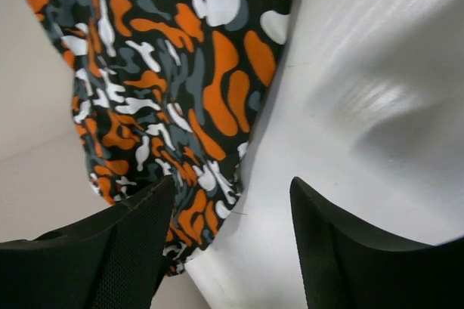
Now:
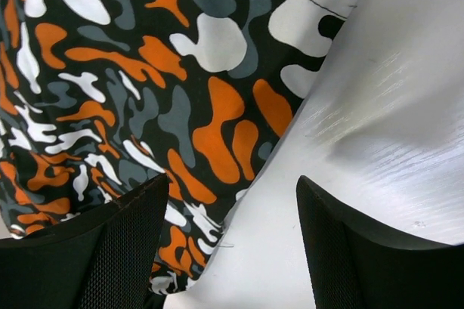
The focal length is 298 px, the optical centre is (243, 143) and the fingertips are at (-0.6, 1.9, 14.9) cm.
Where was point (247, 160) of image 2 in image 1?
[241, 111]
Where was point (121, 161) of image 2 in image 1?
[170, 126]
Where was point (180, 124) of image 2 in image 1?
[197, 83]
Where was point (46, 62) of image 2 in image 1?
[118, 29]
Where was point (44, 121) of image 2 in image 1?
[116, 82]
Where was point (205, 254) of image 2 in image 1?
[219, 219]
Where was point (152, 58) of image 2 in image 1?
[184, 25]
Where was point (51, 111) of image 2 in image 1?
[121, 73]
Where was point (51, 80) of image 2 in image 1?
[121, 45]
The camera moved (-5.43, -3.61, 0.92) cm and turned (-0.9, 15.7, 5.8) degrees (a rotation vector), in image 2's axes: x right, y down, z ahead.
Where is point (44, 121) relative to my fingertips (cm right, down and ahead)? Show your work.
Match in image 1: (116, 82)
Lens distortion: small
With the camera's turn undone = (116, 82) rotated by (0.9, -15.7, -5.8) degrees = (-4, 86)
Parallax in x = -4 - 44 = -48 px
Pixels from centre = -4 - 243 = -247 px
Depth = (focal length * move right - pixels from centre * move ahead) / parallax = (298 * (-5.43) - (-247) * 0.92) / (-48) = (-1618.14 - (-227.24)) / (-48) = -1390.9 / (-48) = 29.0 cm
Right of the camera ≈ -19.7 cm
Down from the camera ≈ -2.2 cm
From the fingertips = (right, down, depth) - fingertips = (-19.7, -2.2, 29.0) - (-0.6, 1.9, 14.9) = (-19.1, -4.1, 14.1) cm
If I closed now, would that point be between the fingertips? no
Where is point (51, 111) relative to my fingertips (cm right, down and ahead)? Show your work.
Match in image 1: (121, 73)
Lens distortion: small
With the camera's turn undone = (121, 73) rotated by (0.9, -15.7, -5.8) degrees = (1, 75)
Parallax in x = 1 - 51 = -50 px
Pixels from centre = 1 - 243 = -242 px
Depth = (focal length * move right - pixels from centre * move ahead) / parallax = (298 * (-5.43) - (-242) * 0.92) / (-50) = (-1618.14 - (-222.64)) / (-50) = -1395.5 / (-50) = 27.9 cm
Right of the camera ≈ -18.2 cm
Down from the camera ≈ -3.1 cm
From the fingertips = (right, down, depth) - fingertips = (-18.2, -3.1, 27.9) - (-0.6, 1.9, 14.9) = (-17.6, -5.0, 13.0) cm
If I closed now, would that point be between the fingertips? no
